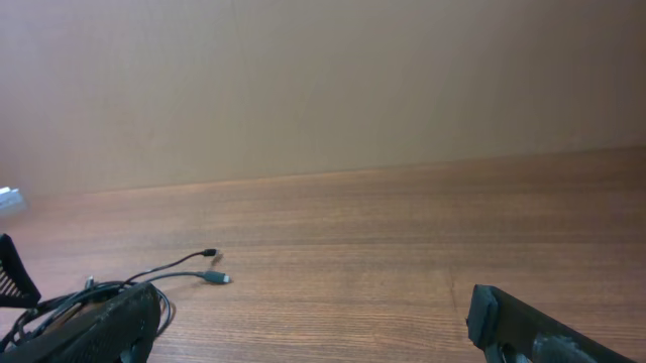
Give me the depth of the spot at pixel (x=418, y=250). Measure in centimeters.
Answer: 39
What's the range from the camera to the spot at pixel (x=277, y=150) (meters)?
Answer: 0.64
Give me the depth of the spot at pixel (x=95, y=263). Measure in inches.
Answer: 19
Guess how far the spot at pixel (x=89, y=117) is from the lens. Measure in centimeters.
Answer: 67
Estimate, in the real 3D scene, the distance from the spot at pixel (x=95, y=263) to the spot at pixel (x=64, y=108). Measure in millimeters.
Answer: 383
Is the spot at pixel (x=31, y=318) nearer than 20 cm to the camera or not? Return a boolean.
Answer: false
